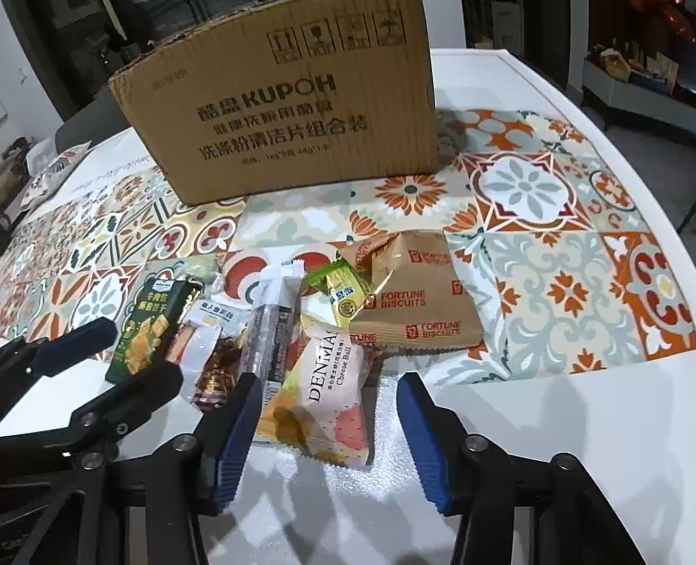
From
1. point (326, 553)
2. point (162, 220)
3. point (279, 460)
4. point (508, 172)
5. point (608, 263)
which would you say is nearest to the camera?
point (326, 553)

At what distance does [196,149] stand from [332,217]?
0.411 feet

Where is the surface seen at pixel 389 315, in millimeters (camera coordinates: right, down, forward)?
(19, 15, 144)

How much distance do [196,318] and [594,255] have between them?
0.857ft

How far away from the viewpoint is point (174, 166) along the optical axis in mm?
240

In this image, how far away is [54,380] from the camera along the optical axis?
0.195 m

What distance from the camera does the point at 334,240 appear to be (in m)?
0.219

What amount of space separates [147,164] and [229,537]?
479 mm

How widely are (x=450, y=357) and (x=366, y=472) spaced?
0.228 ft

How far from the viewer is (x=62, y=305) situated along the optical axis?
0.251 m

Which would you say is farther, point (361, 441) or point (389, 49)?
point (389, 49)

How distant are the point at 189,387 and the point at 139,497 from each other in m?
0.099

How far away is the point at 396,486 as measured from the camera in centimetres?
12.5

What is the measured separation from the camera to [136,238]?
10.95 inches

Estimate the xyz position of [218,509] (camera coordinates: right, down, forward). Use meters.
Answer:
(-0.031, 0.056, 0.062)

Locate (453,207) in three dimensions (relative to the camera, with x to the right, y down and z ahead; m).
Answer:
(0.074, -0.052, 0.218)

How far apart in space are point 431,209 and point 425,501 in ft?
0.590

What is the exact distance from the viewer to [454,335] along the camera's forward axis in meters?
0.149

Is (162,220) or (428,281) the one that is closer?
(428,281)

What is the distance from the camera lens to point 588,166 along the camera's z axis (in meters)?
0.222

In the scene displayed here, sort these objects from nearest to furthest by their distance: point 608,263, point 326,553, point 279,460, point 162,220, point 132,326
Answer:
1. point 326,553
2. point 279,460
3. point 608,263
4. point 132,326
5. point 162,220

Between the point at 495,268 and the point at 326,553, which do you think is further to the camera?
the point at 495,268

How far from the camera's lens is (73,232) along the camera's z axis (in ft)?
1.136
